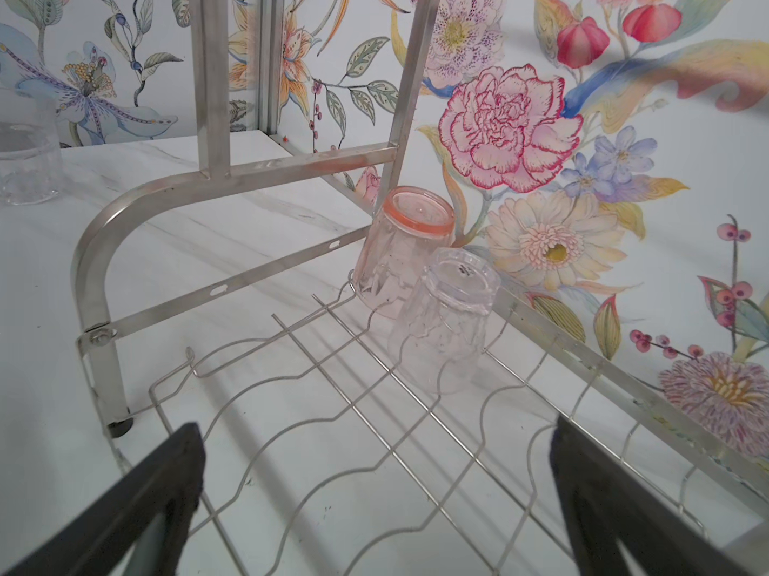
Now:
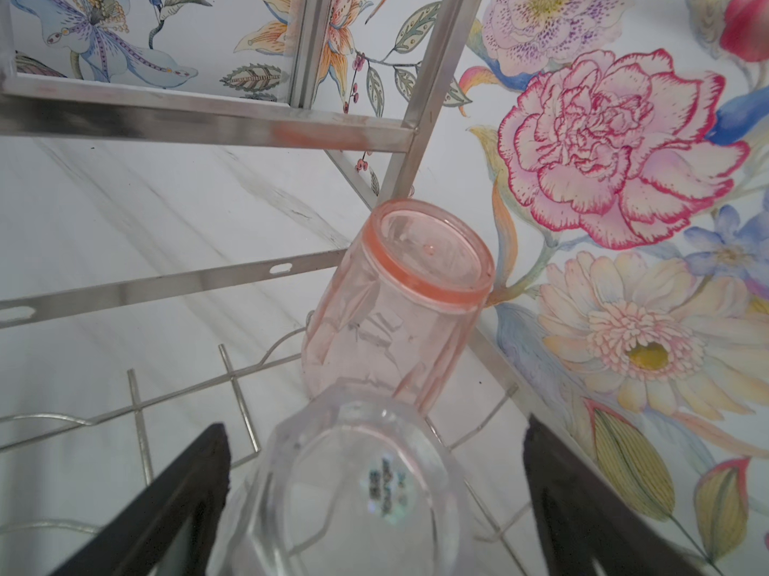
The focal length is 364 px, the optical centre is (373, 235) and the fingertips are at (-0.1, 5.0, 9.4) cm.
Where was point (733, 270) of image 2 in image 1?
[588, 189]
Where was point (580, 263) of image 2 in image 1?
[507, 206]
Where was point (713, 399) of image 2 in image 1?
[592, 267]
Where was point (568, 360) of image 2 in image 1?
[512, 271]
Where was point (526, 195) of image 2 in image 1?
[465, 169]
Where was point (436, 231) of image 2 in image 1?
[420, 200]
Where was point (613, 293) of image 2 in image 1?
[529, 220]
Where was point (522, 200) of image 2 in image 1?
[463, 172]
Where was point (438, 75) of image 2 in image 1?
[409, 99]
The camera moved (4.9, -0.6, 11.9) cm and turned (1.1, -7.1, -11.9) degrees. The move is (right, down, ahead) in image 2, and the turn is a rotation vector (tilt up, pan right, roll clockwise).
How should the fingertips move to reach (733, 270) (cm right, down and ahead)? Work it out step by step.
Match in image 1: (588, 189)
Lens distortion: small
Corrected for the turn = (588, 189) rotated by (-1.1, 7.1, 11.9) degrees = (658, 246)
Parallax in x = 658 − 733 = -75 px
Pixels from centre = 658 − 373 = 285 px
Depth = (focal length × move right − pixels from centre × move ahead) / parallax = (364 × 4.9 − 285 × 11.9) / (-75) = (1783.6 − 3391.5) / (-75) = -1607.9 / (-75) = 21.4 cm
Right of the camera ≈ 21.3 cm
Down from the camera ≈ 2.0 cm
From the fingertips = (right, down, depth) − fingertips = (21.3, 2.0, 21.4) − (-0.1, 5.0, 9.4) = (21.4, -3.0, 12.0) cm
Between the fingers? no
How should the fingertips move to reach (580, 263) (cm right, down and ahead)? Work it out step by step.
Match in image 1: (507, 206)
Lens distortion: small, but non-square pixels can throw off triangulation
Depth by eye ≈ 27.8 cm
Right of the camera ≈ 15.9 cm
Down from the camera ≈ 2.0 cm
From the fingertips = (right, down, depth) − fingertips = (15.9, 2.0, 27.8) − (-0.1, 5.0, 9.4) = (16.0, -3.0, 18.4) cm
Between the fingers? no
